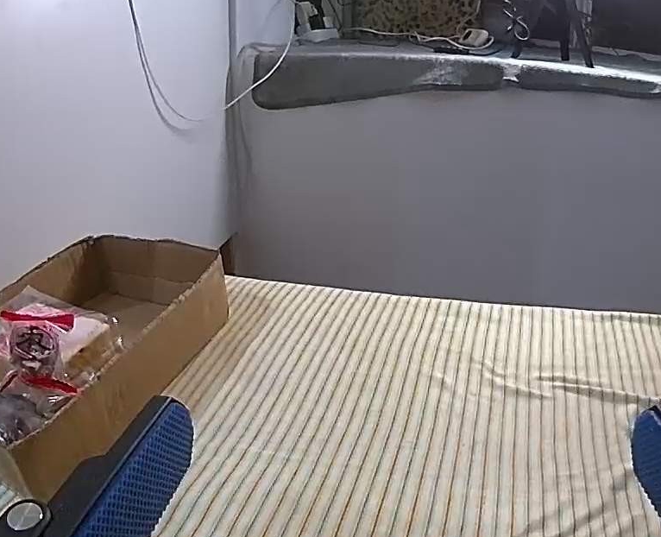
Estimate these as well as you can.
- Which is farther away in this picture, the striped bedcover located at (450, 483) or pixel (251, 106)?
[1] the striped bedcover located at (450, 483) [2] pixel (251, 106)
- 2
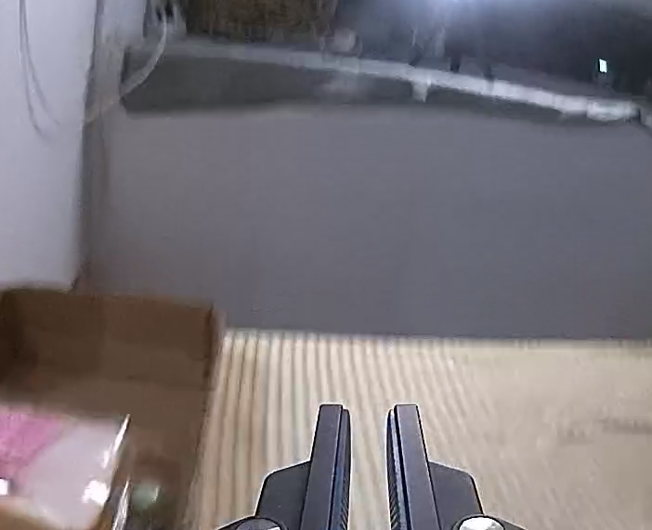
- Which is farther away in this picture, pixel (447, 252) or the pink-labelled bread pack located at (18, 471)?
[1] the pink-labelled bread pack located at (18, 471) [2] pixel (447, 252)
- 2
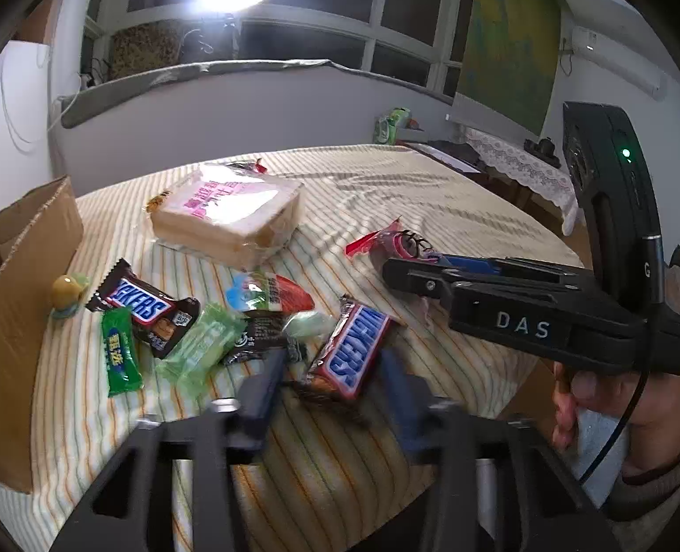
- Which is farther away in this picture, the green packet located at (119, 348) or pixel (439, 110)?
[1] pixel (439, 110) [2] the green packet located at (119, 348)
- 1
